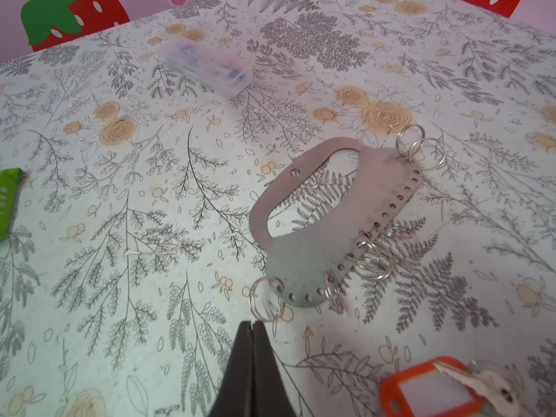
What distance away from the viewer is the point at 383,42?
294 millimetres

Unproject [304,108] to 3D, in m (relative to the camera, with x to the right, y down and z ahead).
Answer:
(0.025, -0.094, 0.237)

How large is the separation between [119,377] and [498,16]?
51.6cm

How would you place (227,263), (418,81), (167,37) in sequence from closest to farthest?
(227,263)
(418,81)
(167,37)

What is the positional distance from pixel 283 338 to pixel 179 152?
0.169 m

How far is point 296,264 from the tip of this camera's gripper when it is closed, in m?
0.069

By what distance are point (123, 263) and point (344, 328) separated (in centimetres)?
15.2

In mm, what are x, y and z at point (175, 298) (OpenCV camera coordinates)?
(-67, 55, 147)

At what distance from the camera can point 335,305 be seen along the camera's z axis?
148 mm

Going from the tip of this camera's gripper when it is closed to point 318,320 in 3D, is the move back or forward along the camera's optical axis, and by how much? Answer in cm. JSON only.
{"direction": "forward", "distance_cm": 4.9}

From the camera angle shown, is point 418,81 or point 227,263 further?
point 418,81

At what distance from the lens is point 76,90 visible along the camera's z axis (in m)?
0.258

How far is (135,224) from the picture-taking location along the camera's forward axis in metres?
0.172

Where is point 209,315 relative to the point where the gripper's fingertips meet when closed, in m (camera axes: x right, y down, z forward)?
(-0.032, 0.014, 0.048)

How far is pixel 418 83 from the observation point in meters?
0.254

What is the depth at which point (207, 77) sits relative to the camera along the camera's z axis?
248mm

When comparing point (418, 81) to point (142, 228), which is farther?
point (418, 81)

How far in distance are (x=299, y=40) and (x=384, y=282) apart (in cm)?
29.1

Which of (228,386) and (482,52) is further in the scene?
(482,52)

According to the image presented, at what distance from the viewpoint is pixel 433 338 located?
14.2 centimetres

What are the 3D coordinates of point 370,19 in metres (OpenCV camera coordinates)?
(0.122, -0.238, 0.324)

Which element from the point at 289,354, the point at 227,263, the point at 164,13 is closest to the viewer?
the point at 289,354

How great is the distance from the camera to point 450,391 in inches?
5.11

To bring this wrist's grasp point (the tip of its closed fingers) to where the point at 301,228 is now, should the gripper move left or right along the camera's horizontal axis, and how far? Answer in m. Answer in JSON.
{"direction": "right", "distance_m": 0.028}

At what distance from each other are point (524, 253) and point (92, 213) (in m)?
0.308

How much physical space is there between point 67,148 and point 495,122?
1.314 ft

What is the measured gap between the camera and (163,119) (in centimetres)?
23.1
